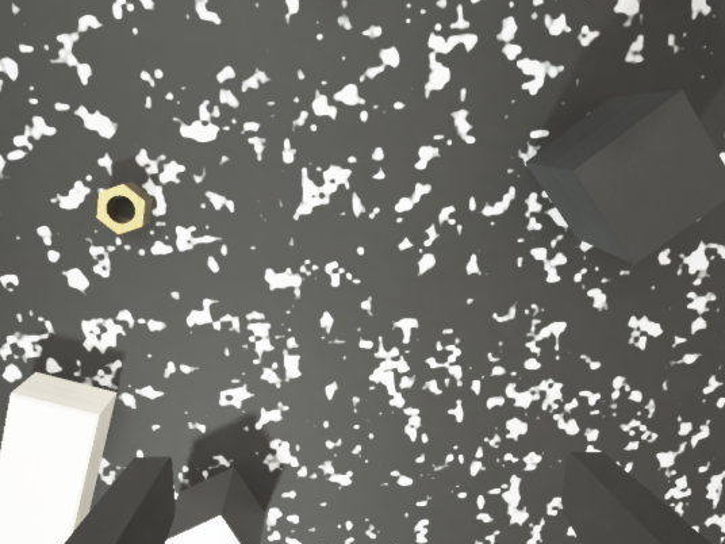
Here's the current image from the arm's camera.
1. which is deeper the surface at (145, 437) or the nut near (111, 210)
The surface at (145, 437)
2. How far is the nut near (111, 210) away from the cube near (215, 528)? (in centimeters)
12.6 cm
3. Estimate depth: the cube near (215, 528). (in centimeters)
18.9 cm
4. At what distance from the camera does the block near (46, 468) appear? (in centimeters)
18.8 cm
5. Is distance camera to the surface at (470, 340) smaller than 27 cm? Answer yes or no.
Yes
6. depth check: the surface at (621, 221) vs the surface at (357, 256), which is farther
The surface at (357, 256)
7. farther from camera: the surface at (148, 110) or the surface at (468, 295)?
The surface at (468, 295)
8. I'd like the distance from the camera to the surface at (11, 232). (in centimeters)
17.9 cm
